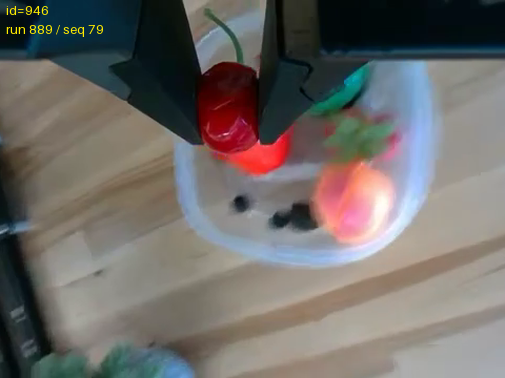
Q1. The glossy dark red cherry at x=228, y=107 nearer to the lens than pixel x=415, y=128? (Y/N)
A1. Y

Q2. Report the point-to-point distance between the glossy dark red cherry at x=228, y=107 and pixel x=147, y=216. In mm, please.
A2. Around 247 millimetres, point to point.

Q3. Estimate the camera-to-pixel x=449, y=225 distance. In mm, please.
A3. 234 millimetres.

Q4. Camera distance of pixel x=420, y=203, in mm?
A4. Somewhere near 240 millimetres.

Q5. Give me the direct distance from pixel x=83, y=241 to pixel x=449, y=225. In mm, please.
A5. It's about 329 millimetres.

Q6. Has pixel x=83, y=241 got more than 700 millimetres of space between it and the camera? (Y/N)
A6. N

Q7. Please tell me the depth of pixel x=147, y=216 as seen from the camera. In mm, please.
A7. About 317 millimetres from the camera.

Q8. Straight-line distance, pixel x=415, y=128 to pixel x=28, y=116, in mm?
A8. Close to 382 millimetres.

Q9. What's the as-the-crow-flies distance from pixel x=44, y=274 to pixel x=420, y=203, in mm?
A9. I'd say 373 millimetres.

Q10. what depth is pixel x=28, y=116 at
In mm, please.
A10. The camera is 366 millimetres from pixel x=28, y=116.

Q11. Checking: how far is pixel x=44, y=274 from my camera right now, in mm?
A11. It's about 366 millimetres away.

